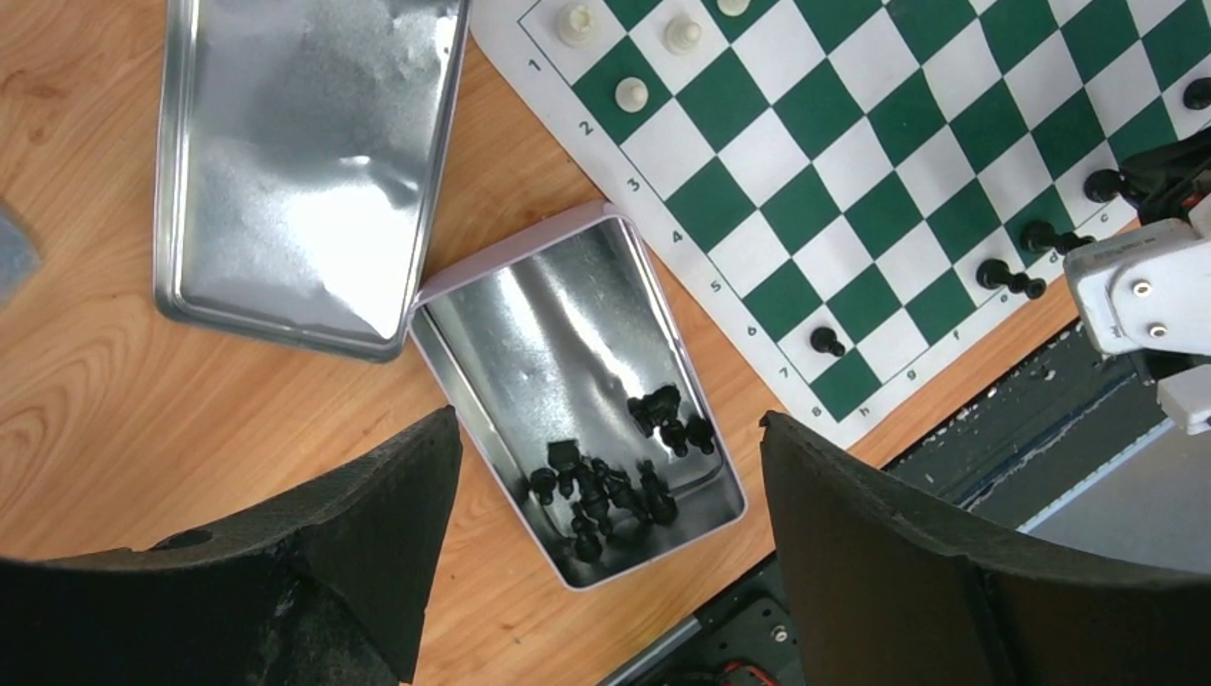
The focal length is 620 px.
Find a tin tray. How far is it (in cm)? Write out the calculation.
Pixel: (313, 82)
Endpoints: (157, 162), (439, 181)
Size in pixels = √((439 − 157)² + (181 − 162)²) = 283 px
Physical size ≈ 12.5 cm
Depth = focal length × physical size / size in pixels = 620 × 12.5 / 283 = 27.4 cm
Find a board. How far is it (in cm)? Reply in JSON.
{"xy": [847, 149], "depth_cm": 33.3}
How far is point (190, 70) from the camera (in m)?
0.27
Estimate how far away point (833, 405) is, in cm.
39.1
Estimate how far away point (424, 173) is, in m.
0.30
